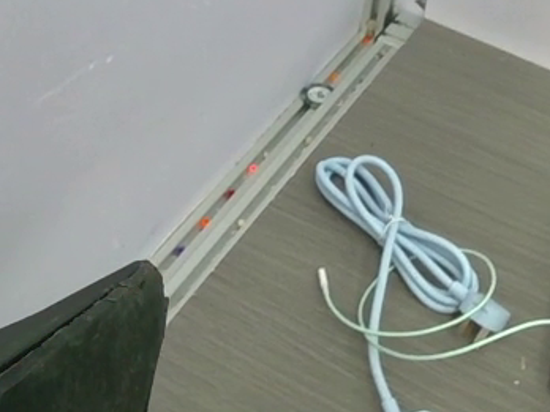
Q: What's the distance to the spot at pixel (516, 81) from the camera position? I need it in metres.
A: It's about 0.712 metres away.
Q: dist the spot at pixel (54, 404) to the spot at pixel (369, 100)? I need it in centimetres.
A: Looks like 60.5 centimetres.
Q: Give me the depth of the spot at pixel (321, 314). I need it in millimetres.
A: Its depth is about 520 millimetres.
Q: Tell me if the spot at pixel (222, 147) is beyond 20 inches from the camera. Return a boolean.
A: true
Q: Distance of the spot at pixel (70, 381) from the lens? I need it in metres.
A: That's 0.110 metres.
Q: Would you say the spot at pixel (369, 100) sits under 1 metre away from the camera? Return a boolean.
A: true
